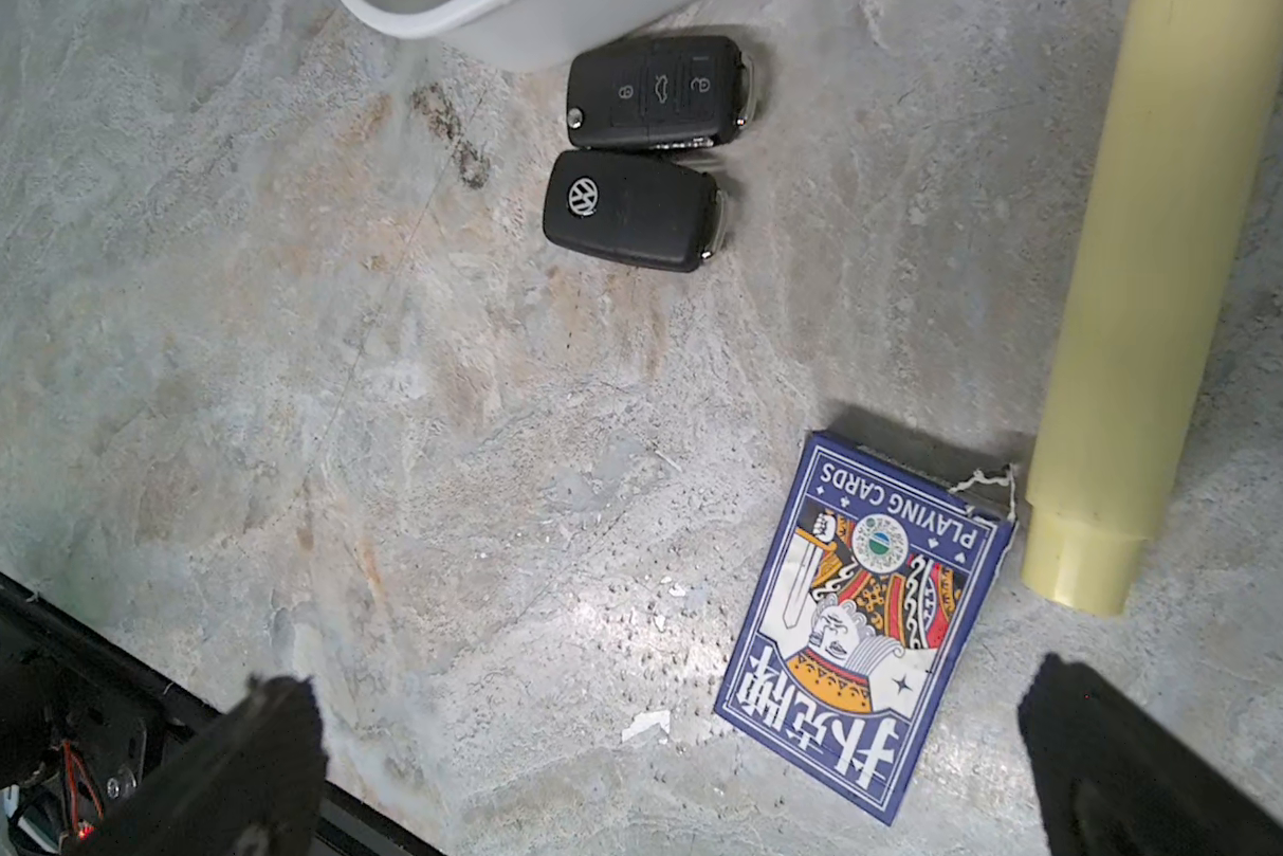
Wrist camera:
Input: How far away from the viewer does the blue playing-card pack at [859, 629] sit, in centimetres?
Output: Depth: 20.5 cm.
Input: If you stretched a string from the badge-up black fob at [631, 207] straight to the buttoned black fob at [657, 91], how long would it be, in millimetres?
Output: That's roughly 37 mm.
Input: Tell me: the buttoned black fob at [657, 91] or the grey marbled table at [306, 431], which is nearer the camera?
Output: The buttoned black fob.
